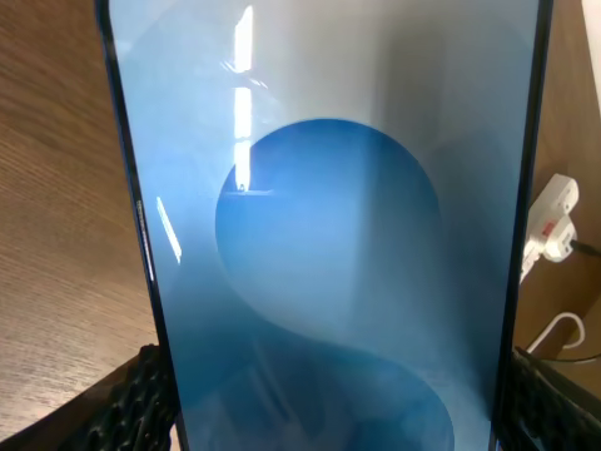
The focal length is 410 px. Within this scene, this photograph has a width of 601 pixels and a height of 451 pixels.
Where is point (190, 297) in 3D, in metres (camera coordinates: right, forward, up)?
(-0.022, 0.086, -0.015)

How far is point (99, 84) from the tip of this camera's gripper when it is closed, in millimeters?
205

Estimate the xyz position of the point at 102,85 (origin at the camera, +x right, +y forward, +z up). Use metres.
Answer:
(-0.105, 0.227, 0.075)

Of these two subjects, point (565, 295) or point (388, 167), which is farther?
point (565, 295)

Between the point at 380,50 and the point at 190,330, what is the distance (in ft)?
0.219

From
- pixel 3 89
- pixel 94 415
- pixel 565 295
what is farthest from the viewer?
pixel 565 295

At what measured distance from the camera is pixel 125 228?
261mm

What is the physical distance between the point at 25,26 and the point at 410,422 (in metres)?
0.235

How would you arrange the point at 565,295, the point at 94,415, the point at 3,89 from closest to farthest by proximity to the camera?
the point at 94,415, the point at 3,89, the point at 565,295

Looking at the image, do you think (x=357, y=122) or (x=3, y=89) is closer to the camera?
(x=357, y=122)

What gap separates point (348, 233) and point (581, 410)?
0.048 m

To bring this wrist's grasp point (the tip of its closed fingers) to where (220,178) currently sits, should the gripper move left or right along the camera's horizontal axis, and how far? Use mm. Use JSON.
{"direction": "left", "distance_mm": 23}

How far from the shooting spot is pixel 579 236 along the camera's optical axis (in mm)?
633

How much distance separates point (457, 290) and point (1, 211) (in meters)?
0.239

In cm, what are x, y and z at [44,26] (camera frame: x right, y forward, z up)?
(-12.2, 20.6, 9.5)

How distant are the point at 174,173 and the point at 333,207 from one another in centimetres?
3.0

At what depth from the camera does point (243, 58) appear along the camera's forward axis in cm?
7.1

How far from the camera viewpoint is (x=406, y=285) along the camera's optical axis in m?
0.080

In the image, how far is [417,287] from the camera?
8.0 cm

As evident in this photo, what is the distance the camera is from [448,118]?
0.229ft

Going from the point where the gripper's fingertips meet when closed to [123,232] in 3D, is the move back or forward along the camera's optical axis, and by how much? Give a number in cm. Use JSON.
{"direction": "forward", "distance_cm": 16.6}

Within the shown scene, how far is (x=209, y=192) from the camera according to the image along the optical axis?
79 mm

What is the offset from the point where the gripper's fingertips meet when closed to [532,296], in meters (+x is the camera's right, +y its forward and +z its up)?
(0.368, 0.528, -0.081)

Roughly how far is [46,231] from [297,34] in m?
0.224

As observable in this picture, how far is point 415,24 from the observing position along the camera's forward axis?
0.217 ft

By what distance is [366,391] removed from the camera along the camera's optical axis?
8.9 cm

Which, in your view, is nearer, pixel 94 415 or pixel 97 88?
pixel 94 415
